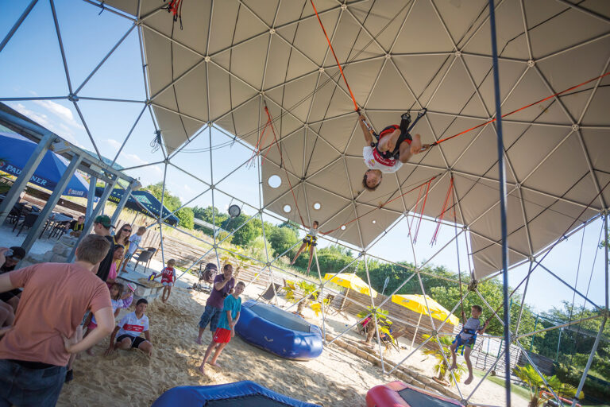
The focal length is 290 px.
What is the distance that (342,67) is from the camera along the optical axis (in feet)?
24.7

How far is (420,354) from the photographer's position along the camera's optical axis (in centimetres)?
1386

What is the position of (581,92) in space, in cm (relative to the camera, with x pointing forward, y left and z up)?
(585, -555, 223)

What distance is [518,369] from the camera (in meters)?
9.62

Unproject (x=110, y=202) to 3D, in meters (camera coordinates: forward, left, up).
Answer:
(22.02, 14.75, 0.09)

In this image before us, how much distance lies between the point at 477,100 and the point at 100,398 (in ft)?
29.1

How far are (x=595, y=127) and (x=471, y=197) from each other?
11.1ft

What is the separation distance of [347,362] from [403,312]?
1077cm

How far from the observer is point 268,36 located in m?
7.26

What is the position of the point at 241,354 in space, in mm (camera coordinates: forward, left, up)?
(6668, 1447, -3449)

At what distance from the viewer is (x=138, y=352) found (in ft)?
15.3

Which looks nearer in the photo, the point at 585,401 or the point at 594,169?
the point at 594,169

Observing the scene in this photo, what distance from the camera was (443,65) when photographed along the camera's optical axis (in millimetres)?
6711

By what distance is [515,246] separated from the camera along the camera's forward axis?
882 cm

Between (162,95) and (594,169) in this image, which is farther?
(162,95)

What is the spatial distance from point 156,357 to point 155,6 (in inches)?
283

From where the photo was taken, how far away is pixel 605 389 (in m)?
13.6

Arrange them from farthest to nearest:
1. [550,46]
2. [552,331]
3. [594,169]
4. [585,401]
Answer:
[552,331] → [585,401] → [594,169] → [550,46]

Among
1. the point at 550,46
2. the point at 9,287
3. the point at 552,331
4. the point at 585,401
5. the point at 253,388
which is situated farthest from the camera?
the point at 552,331

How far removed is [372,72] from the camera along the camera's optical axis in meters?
7.49

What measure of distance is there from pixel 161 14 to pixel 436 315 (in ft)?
49.5

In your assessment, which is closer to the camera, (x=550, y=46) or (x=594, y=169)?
(x=550, y=46)

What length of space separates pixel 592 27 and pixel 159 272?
13770mm
